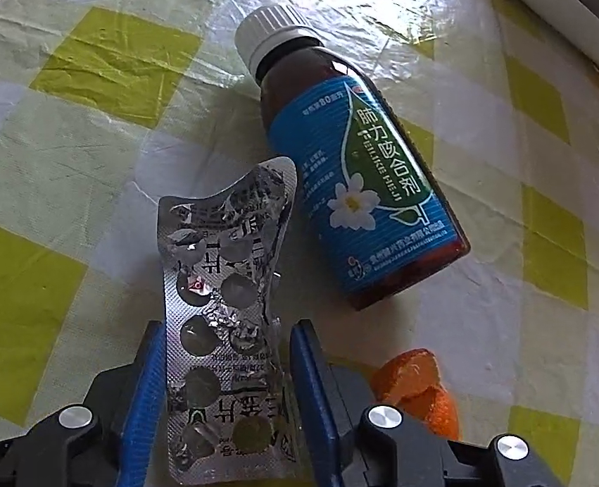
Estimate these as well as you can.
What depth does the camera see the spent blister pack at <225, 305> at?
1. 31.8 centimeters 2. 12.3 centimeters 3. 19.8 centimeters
2.

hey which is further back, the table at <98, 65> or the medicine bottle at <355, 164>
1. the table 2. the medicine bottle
1.

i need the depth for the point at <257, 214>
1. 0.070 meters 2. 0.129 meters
2.

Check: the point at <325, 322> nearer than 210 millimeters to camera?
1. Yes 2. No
1.

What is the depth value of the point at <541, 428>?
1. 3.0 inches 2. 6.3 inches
2.

